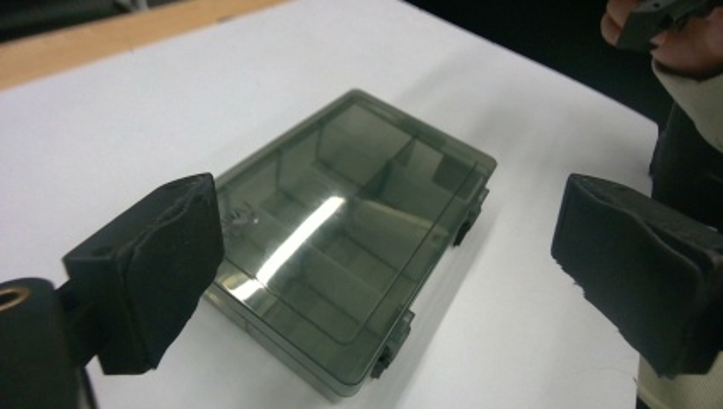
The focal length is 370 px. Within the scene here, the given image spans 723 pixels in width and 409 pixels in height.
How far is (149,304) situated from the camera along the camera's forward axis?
6.7cm

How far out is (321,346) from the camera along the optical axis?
16.6cm

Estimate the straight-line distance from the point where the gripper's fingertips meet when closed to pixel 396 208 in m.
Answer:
0.165

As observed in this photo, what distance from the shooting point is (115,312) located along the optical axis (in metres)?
0.062

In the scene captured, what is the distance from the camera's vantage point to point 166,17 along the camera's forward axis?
17.51 inches

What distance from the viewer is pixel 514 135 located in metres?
0.405

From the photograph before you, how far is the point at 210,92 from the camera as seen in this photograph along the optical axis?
342mm

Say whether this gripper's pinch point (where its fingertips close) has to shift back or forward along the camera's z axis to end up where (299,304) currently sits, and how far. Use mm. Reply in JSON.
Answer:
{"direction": "forward", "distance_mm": 66}

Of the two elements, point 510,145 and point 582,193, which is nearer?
point 582,193

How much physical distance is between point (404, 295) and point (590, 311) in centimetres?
16.7

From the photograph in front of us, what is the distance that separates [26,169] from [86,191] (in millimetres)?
44

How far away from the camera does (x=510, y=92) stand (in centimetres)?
47.3

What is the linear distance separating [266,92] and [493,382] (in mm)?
309

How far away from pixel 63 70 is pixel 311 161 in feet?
0.895

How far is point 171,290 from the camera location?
74 millimetres

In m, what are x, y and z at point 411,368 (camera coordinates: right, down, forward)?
(0.030, 0.096, 0.215)

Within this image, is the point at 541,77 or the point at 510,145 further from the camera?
the point at 541,77

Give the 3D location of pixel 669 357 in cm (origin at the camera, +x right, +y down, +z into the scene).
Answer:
(5.3, 2.6, 6.3)

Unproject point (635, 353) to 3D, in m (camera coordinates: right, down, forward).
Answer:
(0.191, 0.104, 0.253)

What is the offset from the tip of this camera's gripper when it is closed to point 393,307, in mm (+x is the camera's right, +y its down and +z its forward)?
(6, 46, 73)

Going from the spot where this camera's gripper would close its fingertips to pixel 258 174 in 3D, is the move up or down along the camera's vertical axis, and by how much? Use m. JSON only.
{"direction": "up", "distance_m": 0.026}

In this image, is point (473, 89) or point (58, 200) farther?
point (473, 89)

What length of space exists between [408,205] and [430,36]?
375 mm

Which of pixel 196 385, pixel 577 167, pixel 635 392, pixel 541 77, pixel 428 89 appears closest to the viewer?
pixel 196 385

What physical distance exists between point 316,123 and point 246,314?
154 millimetres

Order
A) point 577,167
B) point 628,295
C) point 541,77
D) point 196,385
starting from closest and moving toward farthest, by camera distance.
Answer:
point 628,295 < point 196,385 < point 577,167 < point 541,77

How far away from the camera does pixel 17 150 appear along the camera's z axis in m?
0.256
